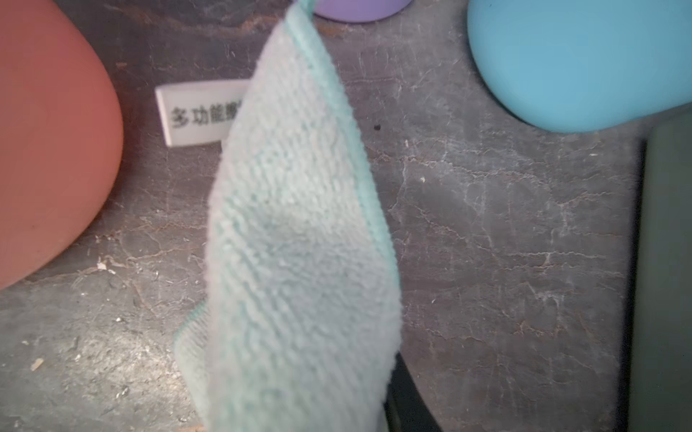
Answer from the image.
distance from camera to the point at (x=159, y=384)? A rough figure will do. about 145 mm
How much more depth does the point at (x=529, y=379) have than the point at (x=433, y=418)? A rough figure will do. about 125 mm
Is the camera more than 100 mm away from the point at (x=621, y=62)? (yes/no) yes
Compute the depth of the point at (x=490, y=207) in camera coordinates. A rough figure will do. about 206 mm
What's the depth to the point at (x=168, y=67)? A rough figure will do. about 177 mm
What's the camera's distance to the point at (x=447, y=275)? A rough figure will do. about 188 mm
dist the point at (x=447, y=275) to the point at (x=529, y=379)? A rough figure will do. about 97 mm
